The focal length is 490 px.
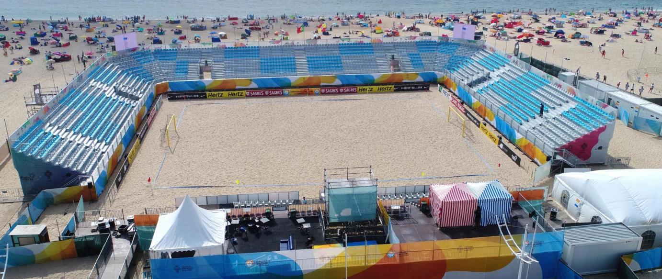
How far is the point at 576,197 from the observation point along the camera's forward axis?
79.5ft

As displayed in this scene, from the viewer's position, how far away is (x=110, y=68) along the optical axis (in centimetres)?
4322

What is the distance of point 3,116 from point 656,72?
203ft

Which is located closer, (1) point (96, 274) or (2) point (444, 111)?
(1) point (96, 274)

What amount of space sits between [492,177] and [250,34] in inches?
2273

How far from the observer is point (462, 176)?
95.0 feet

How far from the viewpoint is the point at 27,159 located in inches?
1001

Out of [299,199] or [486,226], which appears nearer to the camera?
[486,226]

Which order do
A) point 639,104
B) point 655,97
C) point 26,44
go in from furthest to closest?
point 26,44
point 655,97
point 639,104

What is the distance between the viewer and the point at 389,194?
83.8ft

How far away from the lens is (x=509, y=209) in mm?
21484

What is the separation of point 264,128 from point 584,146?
2169cm

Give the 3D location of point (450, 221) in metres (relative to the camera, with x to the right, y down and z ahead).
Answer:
(5.20, 3.59, 21.34)

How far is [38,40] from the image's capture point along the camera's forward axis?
236ft

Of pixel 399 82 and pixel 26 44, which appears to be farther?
pixel 26 44

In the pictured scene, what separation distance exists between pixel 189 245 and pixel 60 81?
39.7 metres

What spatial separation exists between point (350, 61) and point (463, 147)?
20829 mm

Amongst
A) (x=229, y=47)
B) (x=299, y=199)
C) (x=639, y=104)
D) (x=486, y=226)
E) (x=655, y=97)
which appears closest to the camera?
(x=486, y=226)

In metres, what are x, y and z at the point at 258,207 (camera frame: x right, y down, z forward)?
(-3.50, 3.30, 23.64)

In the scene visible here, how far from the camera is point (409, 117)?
3922cm

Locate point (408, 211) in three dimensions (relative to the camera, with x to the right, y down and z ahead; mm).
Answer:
(3587, 3311, 22594)

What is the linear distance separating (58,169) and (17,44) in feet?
172

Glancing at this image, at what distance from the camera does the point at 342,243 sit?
20766 mm
